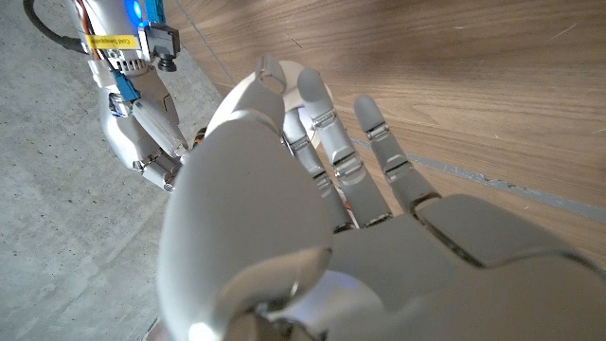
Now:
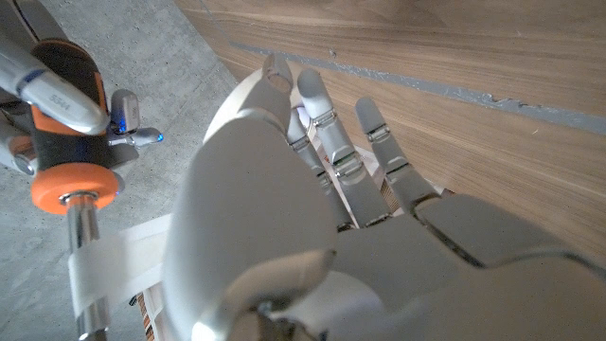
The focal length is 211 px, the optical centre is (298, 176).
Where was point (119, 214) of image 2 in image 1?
[132, 261]
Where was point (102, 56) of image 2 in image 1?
hidden
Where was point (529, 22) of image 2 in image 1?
[503, 130]
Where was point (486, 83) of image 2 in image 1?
[477, 166]
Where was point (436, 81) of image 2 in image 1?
[436, 160]
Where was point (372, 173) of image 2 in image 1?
hidden
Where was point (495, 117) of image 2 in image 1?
[490, 192]
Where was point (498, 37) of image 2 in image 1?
[481, 136]
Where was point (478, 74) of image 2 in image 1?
[470, 159]
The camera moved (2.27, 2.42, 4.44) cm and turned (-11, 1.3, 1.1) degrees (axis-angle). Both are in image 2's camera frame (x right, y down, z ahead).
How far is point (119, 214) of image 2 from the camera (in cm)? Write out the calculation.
Match in image 1: (132, 261)
Lens distortion: small, but non-square pixels can throw off triangulation
Depth ~ 83.4 cm
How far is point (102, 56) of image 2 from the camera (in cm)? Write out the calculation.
Match in image 1: hidden, so can't triangulate
Depth ~ 62.4 cm
